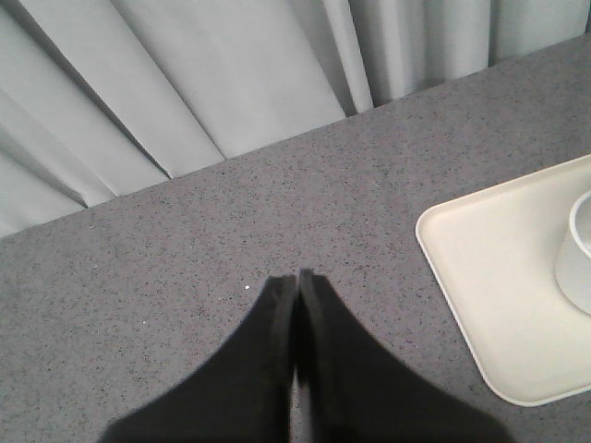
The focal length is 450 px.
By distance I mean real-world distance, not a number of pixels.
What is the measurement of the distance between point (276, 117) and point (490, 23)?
32.1cm

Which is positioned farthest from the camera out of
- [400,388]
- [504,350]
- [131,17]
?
[131,17]

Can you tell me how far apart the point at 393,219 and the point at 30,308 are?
1.611ft

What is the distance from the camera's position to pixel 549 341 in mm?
409

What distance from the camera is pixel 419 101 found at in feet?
2.106

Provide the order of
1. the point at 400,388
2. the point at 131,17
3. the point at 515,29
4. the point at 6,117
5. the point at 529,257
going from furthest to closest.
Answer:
the point at 515,29 → the point at 6,117 → the point at 131,17 → the point at 529,257 → the point at 400,388

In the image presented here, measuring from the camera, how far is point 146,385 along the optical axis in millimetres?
494

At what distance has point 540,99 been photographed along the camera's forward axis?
0.582 m

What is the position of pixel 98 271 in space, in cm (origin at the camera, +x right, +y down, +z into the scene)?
(-26.7, 9.5, 61.4)

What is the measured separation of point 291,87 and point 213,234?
222 mm

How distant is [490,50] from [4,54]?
0.624 meters

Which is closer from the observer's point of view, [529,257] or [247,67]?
[529,257]

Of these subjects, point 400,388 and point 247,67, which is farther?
point 247,67

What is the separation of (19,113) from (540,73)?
0.669 metres

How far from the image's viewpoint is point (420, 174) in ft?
1.846

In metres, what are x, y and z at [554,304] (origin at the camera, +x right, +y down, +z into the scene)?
(0.242, 0.097, 0.428)

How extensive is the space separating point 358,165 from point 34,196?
0.467 m

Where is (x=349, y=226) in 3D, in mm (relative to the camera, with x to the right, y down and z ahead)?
(64, 31, 547)

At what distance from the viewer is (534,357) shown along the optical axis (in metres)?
0.404

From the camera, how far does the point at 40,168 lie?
0.643 meters

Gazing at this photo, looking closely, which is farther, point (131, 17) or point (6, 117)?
point (6, 117)

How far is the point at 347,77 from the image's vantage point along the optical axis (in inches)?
24.66

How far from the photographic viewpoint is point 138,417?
60 millimetres
